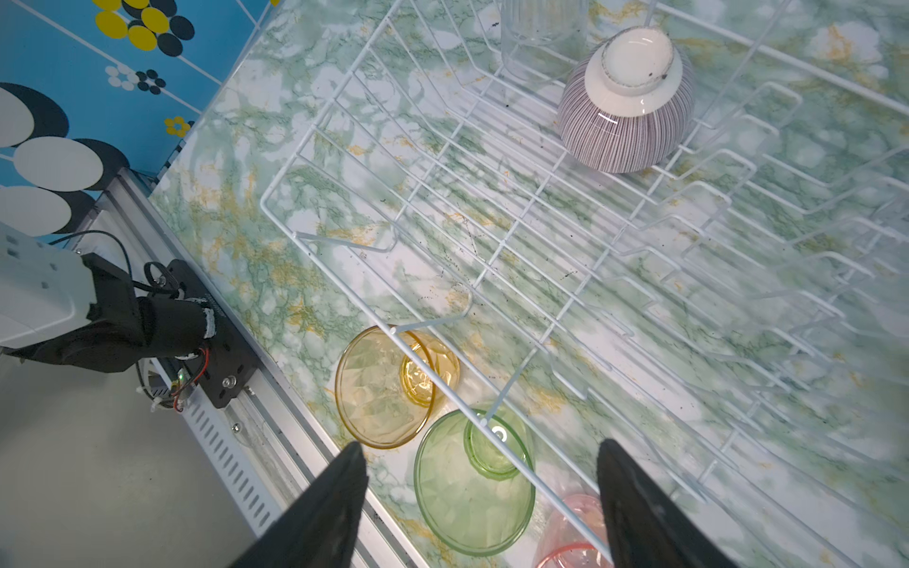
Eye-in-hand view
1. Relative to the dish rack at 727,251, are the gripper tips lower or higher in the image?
lower
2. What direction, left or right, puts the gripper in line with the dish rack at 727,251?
right
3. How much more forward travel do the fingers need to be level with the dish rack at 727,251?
19 cm
